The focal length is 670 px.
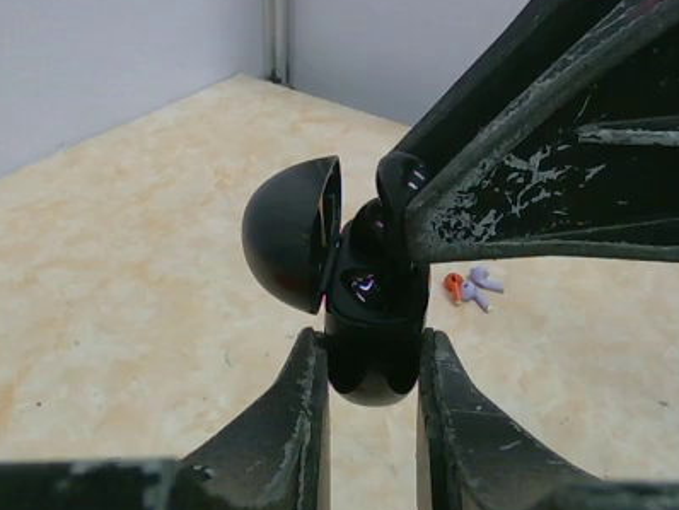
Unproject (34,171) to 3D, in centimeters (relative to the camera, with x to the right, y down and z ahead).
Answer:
(-30.1, -8.3, 67.4)

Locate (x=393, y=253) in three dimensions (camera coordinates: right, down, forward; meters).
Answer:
(0.011, 0.000, 0.130)

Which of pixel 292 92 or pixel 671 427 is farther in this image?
pixel 292 92

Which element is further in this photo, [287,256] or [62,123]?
[62,123]

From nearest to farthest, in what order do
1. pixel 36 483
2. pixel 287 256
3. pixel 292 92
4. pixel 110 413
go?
pixel 36 483 → pixel 287 256 → pixel 110 413 → pixel 292 92

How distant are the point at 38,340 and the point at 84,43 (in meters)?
0.349

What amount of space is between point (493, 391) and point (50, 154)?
515 millimetres

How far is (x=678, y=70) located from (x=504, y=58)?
3.1cm

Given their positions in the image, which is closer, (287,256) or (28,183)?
(287,256)

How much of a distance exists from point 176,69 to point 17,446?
52.5 cm

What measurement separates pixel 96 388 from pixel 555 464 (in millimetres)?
419

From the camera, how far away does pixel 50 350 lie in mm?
474

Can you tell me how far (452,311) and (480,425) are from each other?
43.8 centimetres

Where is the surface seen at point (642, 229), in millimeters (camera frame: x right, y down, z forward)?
(57, -5, 123)

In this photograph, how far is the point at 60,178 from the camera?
2.187ft

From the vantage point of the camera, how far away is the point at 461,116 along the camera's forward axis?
0.129 meters

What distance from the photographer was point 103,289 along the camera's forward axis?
530mm

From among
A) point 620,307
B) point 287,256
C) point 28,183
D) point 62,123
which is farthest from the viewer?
point 62,123

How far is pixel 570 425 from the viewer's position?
17.03 inches

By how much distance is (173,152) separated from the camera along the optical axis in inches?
28.21

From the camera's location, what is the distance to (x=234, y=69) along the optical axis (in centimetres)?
89.6

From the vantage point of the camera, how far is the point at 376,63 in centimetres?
86.7

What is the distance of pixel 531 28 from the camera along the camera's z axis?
0.406 ft
